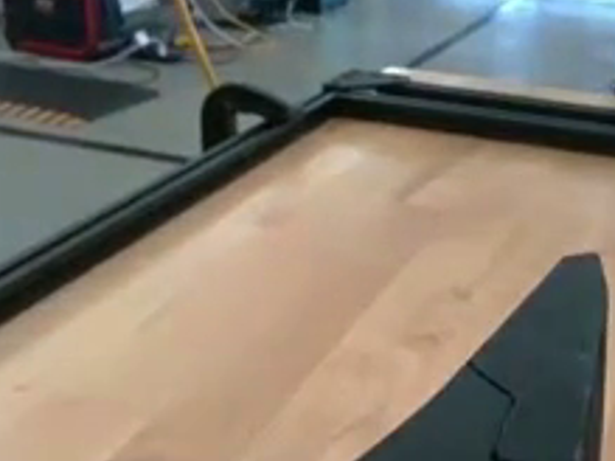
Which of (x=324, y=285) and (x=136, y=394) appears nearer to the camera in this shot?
(x=136, y=394)

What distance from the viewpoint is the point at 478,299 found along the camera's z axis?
50.2cm

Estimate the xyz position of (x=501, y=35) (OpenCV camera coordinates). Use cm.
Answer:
(85.8, -87.4, 397.1)

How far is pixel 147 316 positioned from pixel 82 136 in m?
2.82

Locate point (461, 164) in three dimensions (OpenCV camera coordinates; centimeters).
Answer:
(11.8, -5.0, 69.1)

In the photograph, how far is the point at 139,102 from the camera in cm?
350.2

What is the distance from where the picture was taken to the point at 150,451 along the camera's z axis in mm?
400

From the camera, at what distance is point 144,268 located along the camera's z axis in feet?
1.80

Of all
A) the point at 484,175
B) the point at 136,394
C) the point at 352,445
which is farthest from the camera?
the point at 484,175

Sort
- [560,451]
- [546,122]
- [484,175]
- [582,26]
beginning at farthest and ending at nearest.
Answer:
[582,26]
[546,122]
[484,175]
[560,451]

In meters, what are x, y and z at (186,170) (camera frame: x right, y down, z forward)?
(-0.075, -0.041, 0.637)

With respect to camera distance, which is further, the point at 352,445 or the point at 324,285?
the point at 324,285

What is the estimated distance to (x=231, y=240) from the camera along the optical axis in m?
0.58

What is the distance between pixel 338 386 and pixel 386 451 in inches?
14.66

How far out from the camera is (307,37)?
404.3 centimetres

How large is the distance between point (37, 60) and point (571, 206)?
12.073 ft

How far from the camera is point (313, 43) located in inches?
154.91

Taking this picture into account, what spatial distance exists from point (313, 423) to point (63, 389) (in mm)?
113

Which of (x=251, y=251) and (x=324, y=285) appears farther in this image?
(x=251, y=251)

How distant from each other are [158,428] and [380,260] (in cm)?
18.2

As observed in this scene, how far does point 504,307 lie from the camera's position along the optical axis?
49.0 centimetres

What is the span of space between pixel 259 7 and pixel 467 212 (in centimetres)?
410.3

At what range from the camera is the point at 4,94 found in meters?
3.61
